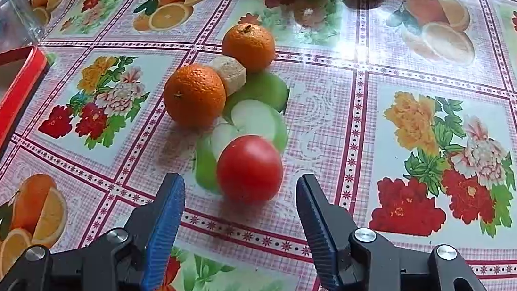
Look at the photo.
- Quick check: is the tangerine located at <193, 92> more than 2.1 cm wide? Return a boolean.
= true
- Is the red tomato located at <248, 171> narrower than 7 cm or not? Return a boolean.
= true
- How should the tangerine located at <193, 92> be displaced, using the camera's left/right, up/down and forward/back directions, so that it sits where the red tomato located at <248, 171> is? Give it in centimeters. Roughly is fine. Count right and down and forward as positive.
= +3, +4, -3
